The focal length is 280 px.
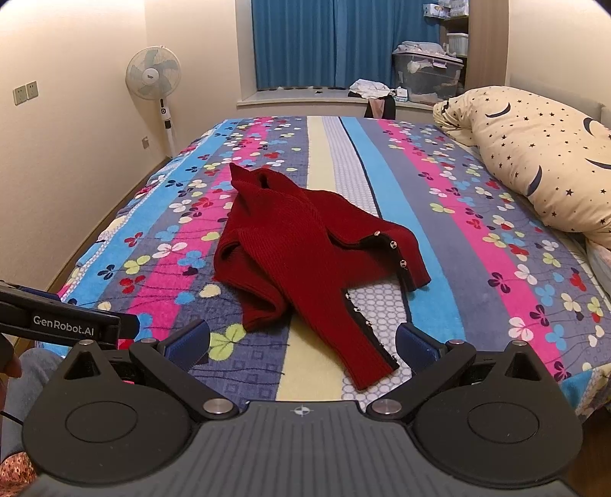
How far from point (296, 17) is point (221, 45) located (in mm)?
939

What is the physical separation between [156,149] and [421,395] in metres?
2.655

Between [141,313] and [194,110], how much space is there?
2113 mm

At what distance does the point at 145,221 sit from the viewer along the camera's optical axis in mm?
742

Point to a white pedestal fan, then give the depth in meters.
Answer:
(153, 72), 1.541 meters

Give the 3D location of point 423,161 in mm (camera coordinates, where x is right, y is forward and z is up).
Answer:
(519, 1101, 406)

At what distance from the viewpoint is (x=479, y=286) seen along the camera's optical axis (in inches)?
20.94

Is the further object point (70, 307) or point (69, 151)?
point (69, 151)

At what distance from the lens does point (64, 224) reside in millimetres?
1210

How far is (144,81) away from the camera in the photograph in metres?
1.559

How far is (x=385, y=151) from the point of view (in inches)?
46.01

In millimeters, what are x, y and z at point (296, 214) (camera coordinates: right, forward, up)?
(-11, 592, 87)

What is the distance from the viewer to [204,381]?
395mm

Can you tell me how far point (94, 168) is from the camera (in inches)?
56.12

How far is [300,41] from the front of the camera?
2.204 meters

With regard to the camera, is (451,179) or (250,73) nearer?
(451,179)

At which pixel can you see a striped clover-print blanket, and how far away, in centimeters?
(477,267), 57.9 centimeters

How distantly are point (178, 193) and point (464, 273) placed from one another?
34.29 inches

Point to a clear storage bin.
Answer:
(427, 78)

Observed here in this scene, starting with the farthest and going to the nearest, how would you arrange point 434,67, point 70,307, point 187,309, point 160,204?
point 434,67
point 160,204
point 187,309
point 70,307
